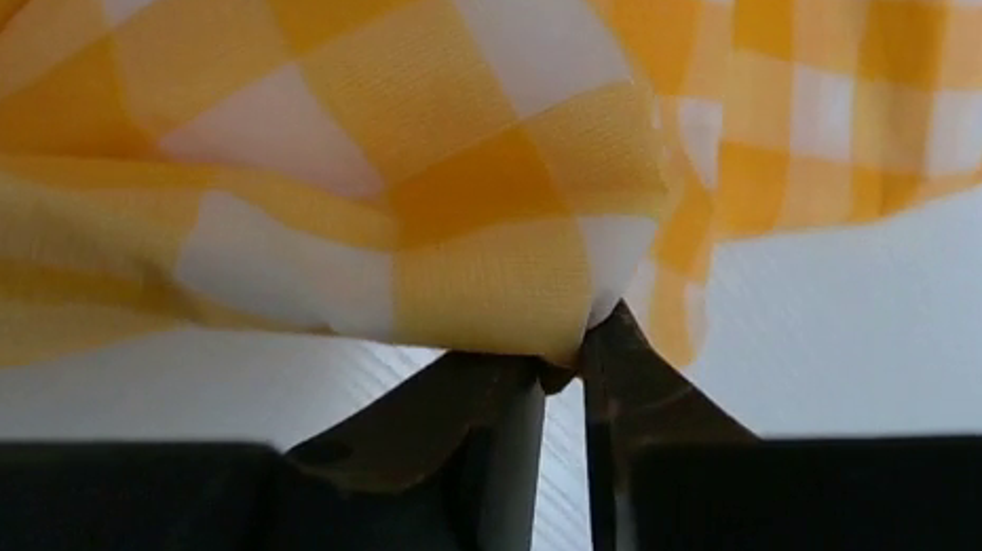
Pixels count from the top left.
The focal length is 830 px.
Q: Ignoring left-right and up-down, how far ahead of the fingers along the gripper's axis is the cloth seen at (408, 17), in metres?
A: 0.035 metres.
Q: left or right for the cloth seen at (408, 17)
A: Left.
